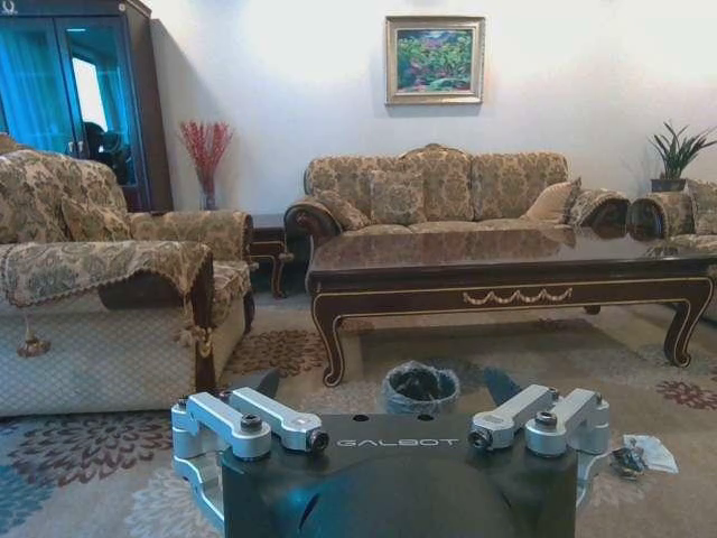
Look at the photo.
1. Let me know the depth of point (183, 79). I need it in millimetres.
Looks like 3487 millimetres.
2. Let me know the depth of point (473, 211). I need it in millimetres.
Looks like 3518 millimetres.
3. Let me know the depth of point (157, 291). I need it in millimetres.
Looks like 1402 millimetres.
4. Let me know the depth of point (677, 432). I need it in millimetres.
Looks like 1493 millimetres.
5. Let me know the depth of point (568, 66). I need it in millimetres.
Looks like 3606 millimetres.
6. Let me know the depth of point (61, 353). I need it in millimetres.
Looks like 1557 millimetres.
